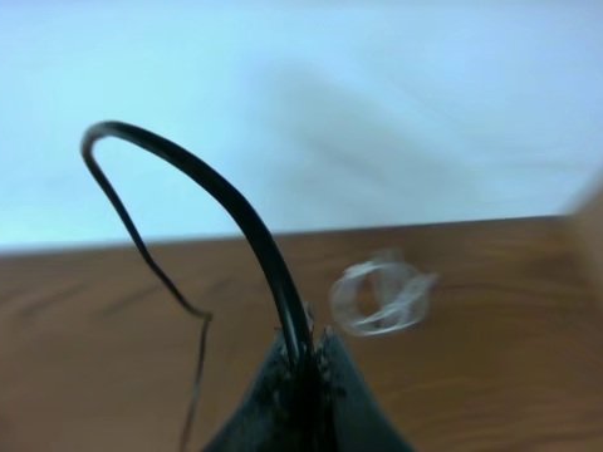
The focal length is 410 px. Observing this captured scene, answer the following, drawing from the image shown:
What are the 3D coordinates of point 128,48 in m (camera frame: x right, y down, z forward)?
(-0.143, -0.147, 0.334)

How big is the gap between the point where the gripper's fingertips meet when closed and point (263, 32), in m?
0.315

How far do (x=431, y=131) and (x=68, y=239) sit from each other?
1.597 feet

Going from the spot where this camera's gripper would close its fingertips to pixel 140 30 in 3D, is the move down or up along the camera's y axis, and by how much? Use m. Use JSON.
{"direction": "up", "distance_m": 0.191}

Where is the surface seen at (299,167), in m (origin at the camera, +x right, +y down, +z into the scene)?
(-0.002, -0.070, 0.487)

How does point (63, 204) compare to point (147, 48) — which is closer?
point (147, 48)

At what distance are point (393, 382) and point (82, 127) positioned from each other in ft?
1.485

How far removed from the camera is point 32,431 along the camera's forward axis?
1.492 ft

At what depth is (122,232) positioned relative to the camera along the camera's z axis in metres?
0.551

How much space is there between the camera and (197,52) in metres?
0.346

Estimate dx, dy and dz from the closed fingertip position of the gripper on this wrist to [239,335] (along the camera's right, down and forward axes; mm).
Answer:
(-80, 108, 433)

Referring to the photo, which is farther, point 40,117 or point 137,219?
point 137,219

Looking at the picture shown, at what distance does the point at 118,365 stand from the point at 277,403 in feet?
1.660

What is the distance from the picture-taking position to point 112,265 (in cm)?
57.2

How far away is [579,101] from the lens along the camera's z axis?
18.05 inches

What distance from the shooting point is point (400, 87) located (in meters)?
0.407

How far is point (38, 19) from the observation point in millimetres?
306

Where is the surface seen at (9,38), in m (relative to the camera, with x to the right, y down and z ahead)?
(-0.229, -0.147, 0.314)

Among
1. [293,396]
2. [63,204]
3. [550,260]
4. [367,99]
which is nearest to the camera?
[293,396]

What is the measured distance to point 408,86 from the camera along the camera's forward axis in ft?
1.341

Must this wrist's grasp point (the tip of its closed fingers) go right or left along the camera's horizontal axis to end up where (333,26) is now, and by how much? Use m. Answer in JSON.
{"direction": "right", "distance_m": 0.028}

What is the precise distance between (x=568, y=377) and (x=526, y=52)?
1.323 ft

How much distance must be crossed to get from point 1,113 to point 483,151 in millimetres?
520

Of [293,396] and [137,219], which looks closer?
[293,396]

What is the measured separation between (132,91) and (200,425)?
0.368m

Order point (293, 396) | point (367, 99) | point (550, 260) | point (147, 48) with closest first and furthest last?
1. point (293, 396)
2. point (147, 48)
3. point (367, 99)
4. point (550, 260)

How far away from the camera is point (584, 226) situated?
2.001ft
